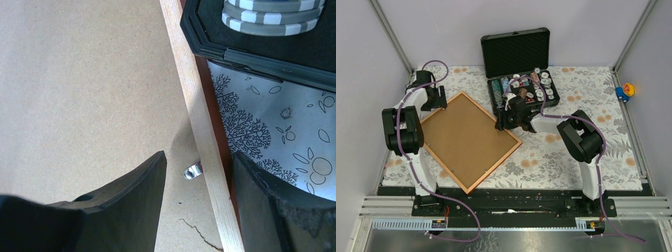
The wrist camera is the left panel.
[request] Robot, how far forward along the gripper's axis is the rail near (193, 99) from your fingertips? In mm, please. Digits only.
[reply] 23
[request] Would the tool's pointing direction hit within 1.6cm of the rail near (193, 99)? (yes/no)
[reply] no
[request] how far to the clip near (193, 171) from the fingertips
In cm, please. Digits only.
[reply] 1.2
